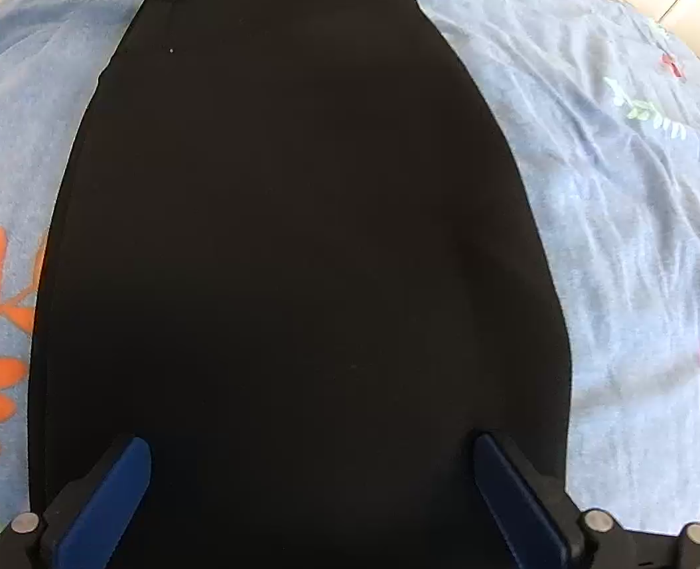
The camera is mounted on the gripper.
### Let me know whether the surface at (533,378) is farther from the camera than 20 centimeters. (Y/N)
N

### What's the distance from my viewpoint to the surface at (590,500)? Reply in plain English.
Seen from the camera, the surface at (590,500) lies at a depth of 11.8 centimeters.

### How far off is the surface at (584,420) from whoever took this picture? Reply in plain English.
From the viewpoint of this photo, the surface at (584,420) is 13.1 centimeters away.

